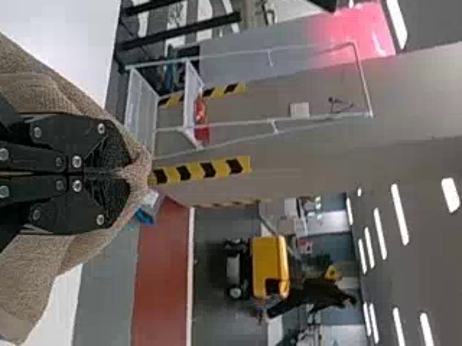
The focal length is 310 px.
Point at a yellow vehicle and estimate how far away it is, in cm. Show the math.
Location: (256, 255)
Opposite edges: (255, 238), (260, 299)
Apparent span = √((260 - 255)² + (299 - 238)²) = 61 px
Real span ≈ 72.0 cm
Depth = focal length · real span / apparent span = 310 · 72.0 / 61 = 365.9 cm
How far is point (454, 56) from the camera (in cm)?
199.5
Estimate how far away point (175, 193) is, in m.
2.58
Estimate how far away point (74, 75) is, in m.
0.58
